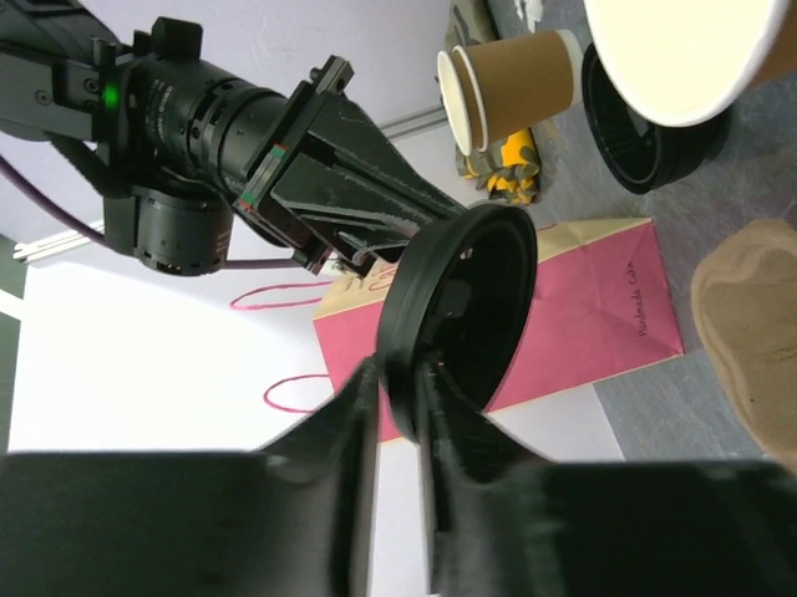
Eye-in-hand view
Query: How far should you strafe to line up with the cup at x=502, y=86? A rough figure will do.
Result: 78 millimetres right.
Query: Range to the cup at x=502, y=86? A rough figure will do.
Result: 380 millimetres.
